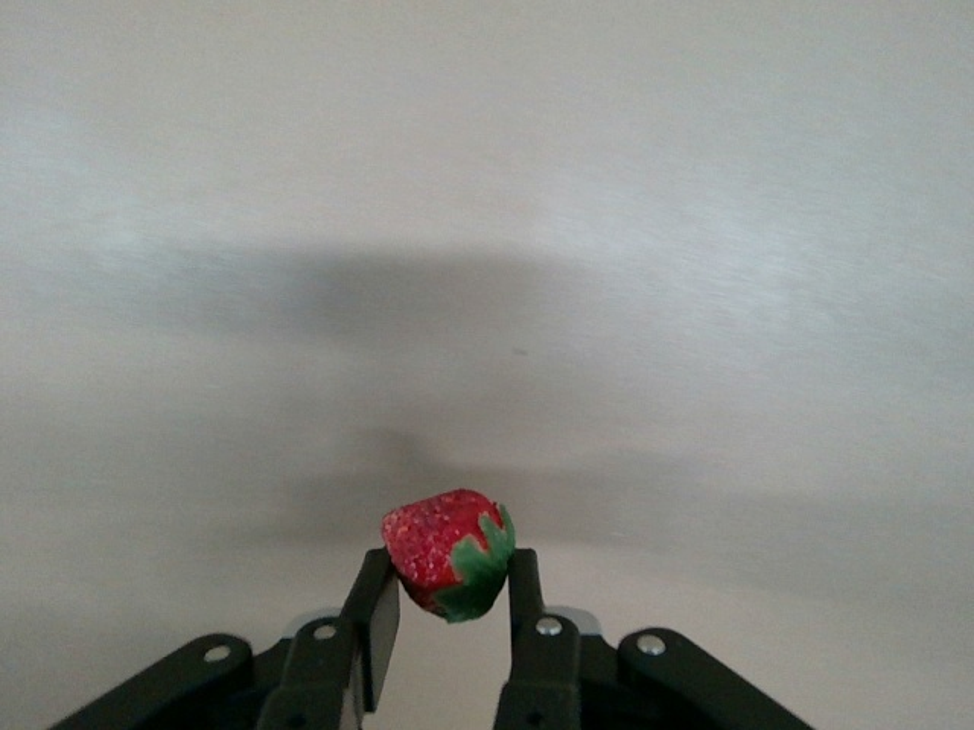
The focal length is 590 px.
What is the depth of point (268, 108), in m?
0.22
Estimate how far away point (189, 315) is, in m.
0.23
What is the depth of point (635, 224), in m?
0.21
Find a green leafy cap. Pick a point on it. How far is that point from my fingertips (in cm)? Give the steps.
Where the fingertips would meet: pixel (452, 581), depth ≈ 16.4 cm
Green leafy cap: pixel (481, 578), depth ≈ 14.0 cm
Ahead = object depth - fingertip depth = 14.0 - 16.4 = -2.4 cm
Right of the fingertips ≈ 0.9 cm
Down from the fingertips ≈ -0.9 cm
Total distance = sqrt(ahead^2 + right^2 + down^2) = sqrt((-2.4)^2 + 0.9^2 + (-0.9)^2) = 2.7 cm
